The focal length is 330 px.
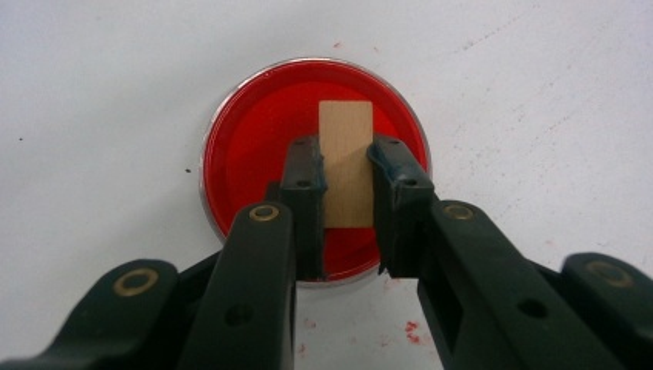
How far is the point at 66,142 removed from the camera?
12.1 centimetres

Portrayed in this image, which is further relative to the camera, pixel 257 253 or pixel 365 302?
pixel 365 302

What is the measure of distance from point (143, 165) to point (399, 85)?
102mm

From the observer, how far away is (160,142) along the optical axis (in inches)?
4.86

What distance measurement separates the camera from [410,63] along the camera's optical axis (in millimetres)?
132

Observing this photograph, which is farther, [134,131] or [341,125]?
[134,131]

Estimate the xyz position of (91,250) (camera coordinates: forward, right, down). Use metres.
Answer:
(0.119, -0.084, 0.024)

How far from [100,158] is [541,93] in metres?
0.173

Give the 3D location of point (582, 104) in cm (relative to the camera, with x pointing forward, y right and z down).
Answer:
(13.5, 10.6, -3.3)

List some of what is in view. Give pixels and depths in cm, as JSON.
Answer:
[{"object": "wooden block", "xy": [345, 162], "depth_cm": 9.9}, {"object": "red paint dish", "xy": [247, 154], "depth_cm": 11.2}]

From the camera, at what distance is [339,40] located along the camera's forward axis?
0.131 meters

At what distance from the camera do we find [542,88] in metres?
0.135

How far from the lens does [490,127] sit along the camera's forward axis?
0.132 meters

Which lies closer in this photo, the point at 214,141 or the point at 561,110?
the point at 214,141

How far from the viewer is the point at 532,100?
0.134 m

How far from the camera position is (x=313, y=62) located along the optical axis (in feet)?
0.371
